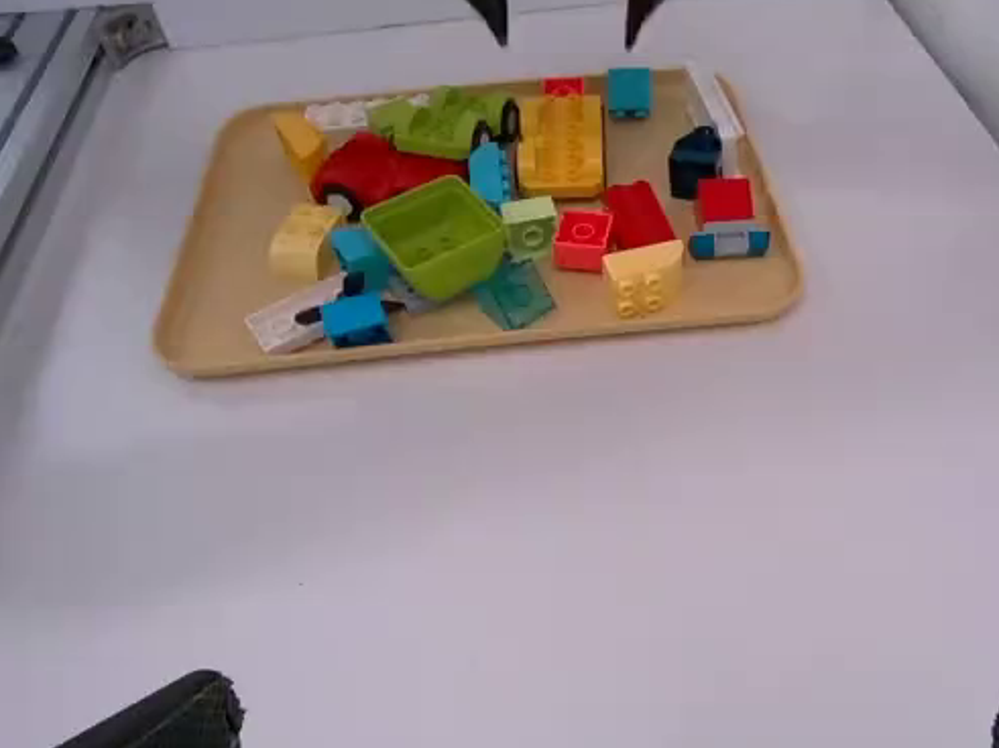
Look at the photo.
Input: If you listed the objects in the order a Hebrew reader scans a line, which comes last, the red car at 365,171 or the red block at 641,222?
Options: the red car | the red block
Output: the red car
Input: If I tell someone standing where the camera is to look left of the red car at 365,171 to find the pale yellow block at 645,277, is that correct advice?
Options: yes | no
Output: no
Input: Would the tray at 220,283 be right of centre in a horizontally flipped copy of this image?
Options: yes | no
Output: yes
